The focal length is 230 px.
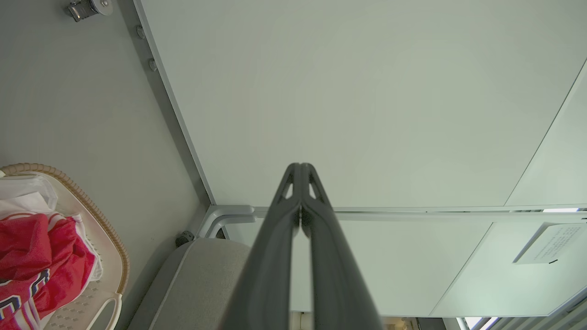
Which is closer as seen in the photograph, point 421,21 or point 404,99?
point 421,21

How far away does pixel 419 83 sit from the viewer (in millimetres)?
572

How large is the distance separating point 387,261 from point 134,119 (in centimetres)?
113.1

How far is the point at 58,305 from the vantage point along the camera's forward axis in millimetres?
302

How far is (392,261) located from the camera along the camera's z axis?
102.3cm

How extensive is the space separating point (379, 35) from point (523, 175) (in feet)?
2.223

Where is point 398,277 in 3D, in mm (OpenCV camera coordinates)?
(524, 601, 1101)

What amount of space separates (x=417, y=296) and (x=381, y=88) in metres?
1.217

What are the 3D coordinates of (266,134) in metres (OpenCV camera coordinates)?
(-0.085, -0.073, 0.708)

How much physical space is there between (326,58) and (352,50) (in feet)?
0.212

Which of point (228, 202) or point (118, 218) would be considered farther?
point (228, 202)

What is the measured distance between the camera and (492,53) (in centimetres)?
51.1

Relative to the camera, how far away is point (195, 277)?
1.945ft

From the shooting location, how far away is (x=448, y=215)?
829mm

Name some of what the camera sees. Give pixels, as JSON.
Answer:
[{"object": "clothing", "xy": [37, 261]}]

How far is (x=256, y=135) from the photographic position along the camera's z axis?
2.344 feet

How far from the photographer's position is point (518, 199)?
2.489 feet

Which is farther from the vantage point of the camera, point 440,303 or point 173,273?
point 440,303
